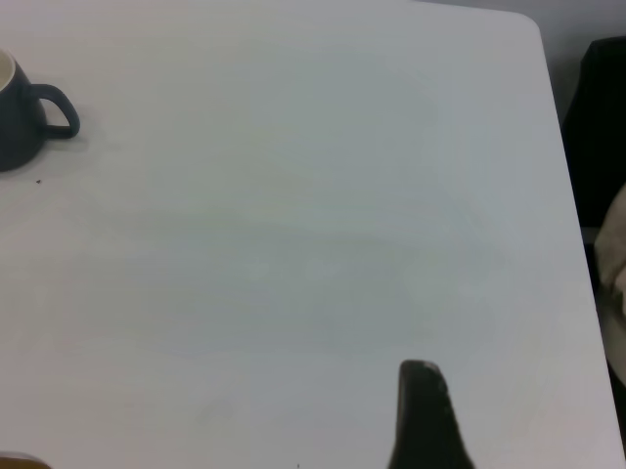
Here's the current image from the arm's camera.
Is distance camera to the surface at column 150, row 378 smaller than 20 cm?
no

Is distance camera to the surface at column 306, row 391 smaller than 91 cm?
yes

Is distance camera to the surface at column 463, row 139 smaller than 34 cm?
no

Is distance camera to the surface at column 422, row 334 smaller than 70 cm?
yes

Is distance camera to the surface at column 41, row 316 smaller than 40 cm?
no

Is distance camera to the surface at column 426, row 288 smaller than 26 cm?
no

